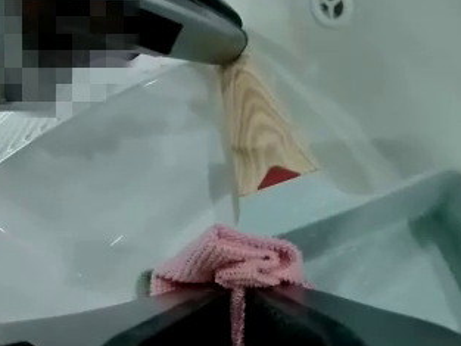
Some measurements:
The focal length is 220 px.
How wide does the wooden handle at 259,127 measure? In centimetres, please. 3.5 cm.
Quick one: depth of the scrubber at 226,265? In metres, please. 0.104 m.
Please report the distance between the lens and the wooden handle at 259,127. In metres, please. 0.112 m.
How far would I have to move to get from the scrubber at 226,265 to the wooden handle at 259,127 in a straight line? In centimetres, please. 7.2 cm.
